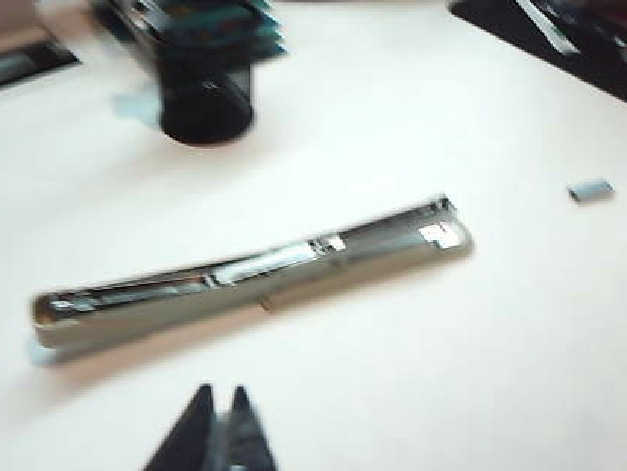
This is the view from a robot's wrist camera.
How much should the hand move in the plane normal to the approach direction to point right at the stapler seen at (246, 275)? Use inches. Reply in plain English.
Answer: Move the gripper 0.7 inches to the left and 8.0 inches down.
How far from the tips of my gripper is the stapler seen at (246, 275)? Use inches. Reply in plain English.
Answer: About 13.2 inches straight-line.
